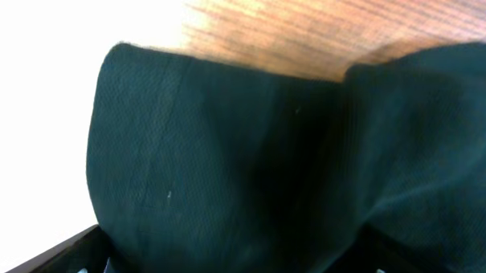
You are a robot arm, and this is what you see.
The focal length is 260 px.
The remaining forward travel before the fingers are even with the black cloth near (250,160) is 0.9 centimeters.
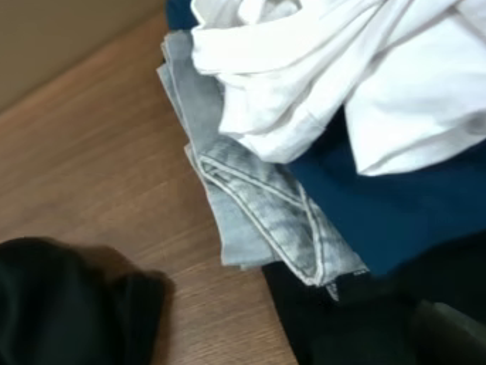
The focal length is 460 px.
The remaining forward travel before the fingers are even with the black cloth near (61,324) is 15.4 centimeters.
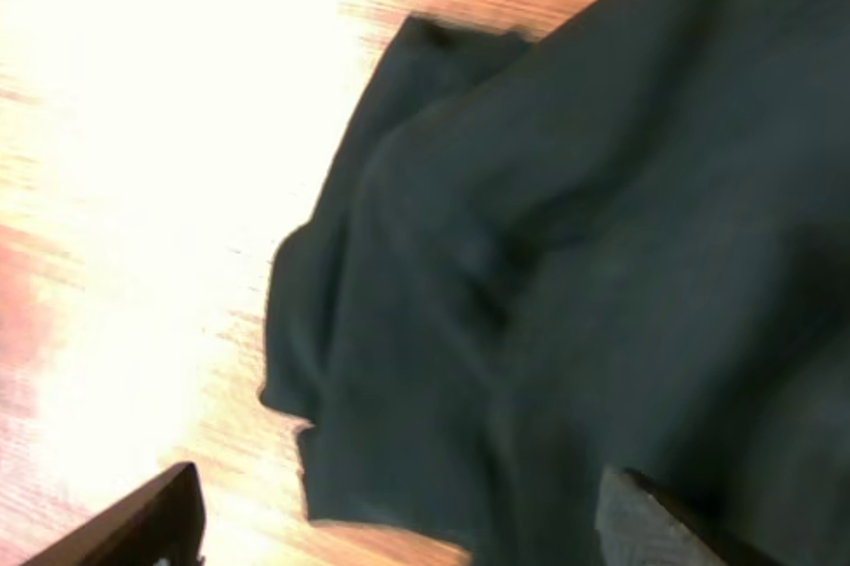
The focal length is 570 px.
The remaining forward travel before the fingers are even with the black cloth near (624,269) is 10.4 centimeters.
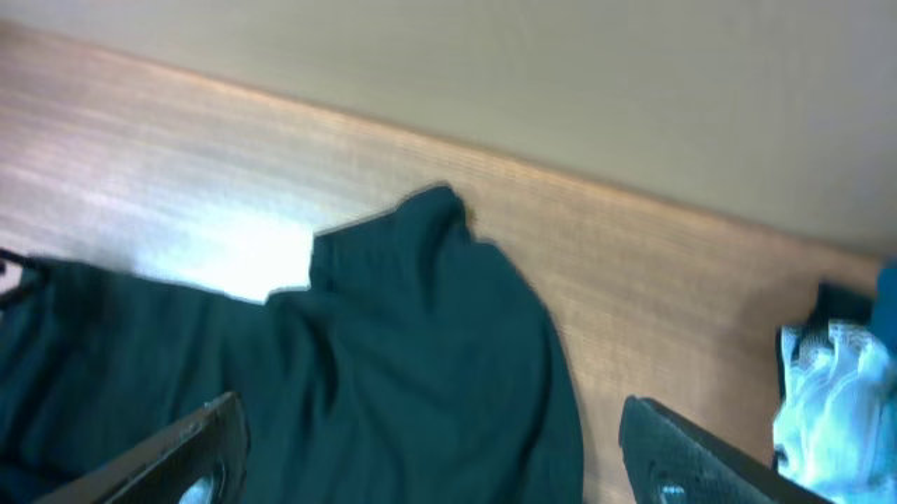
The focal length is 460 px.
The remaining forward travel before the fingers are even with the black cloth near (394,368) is 20.6 centimeters.
